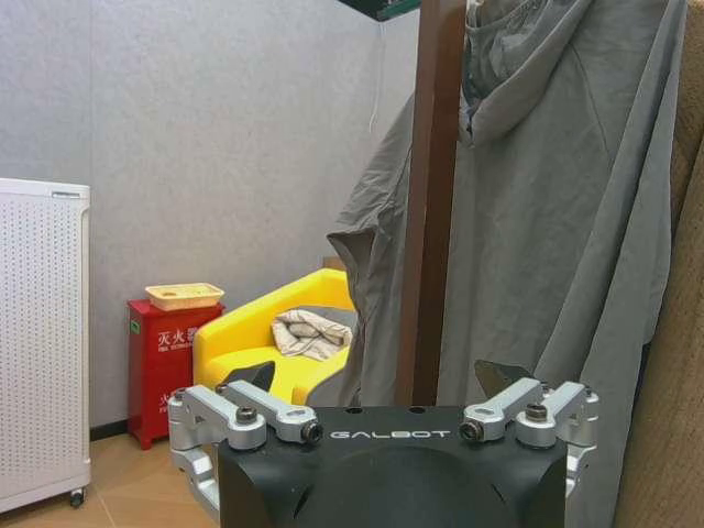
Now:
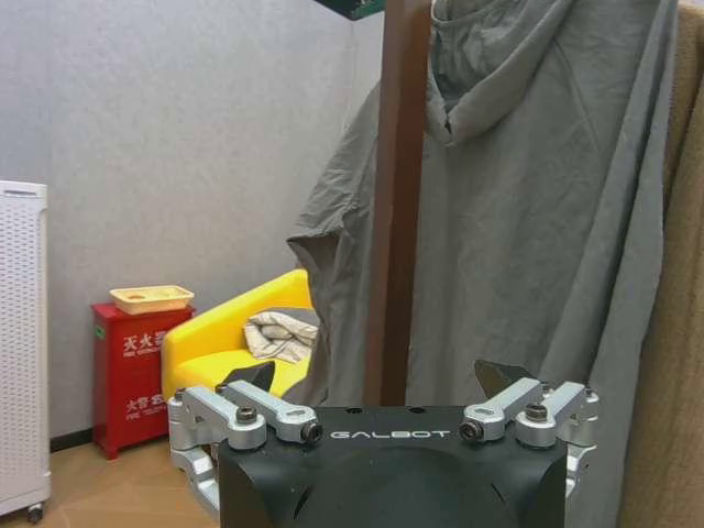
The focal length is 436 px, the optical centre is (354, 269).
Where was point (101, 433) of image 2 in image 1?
[136, 425]
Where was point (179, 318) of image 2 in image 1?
[210, 315]
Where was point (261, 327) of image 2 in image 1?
[288, 324]
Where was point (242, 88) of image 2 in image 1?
[271, 91]
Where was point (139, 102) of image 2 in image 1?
[173, 106]
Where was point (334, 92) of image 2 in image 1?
[361, 93]
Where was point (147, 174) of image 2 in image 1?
[181, 175]
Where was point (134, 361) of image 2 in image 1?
[168, 355]
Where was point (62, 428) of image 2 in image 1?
[101, 418]
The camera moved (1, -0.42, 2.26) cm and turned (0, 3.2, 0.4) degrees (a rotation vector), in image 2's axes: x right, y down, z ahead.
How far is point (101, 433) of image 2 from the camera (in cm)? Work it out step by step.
Same point in image 1: (136, 425)
Lens distortion: small
Corrected for the turn = (136, 425) rotated by (0, -3.2, -0.4) degrees = (106, 431)
Shift in x = 106 − 101 = 5 px, too small to triangulate
Estimated depth ≈ 171.7 cm
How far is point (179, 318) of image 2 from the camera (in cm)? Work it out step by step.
Same point in image 1: (210, 315)
Lens distortion: small
Corrected for the turn = (210, 315) rotated by (0, -3.2, -0.4) degrees = (183, 317)
Shift in x = 183 − 179 = 4 px, too small to triangulate
Estimated depth ≈ 183.8 cm
